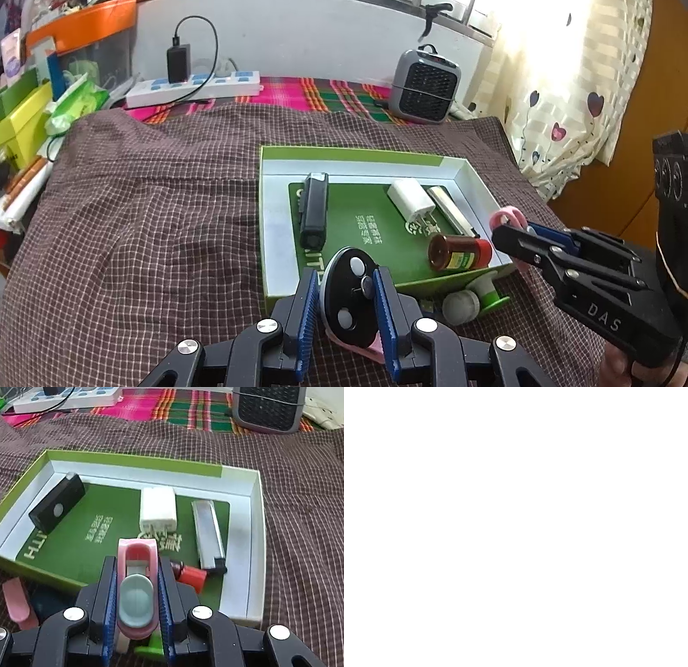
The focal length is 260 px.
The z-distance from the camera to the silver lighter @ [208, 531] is 22 cm.
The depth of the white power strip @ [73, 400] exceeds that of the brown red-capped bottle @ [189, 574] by 27 cm.
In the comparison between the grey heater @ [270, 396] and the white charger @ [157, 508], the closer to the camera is the white charger.
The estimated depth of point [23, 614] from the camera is 16 cm.
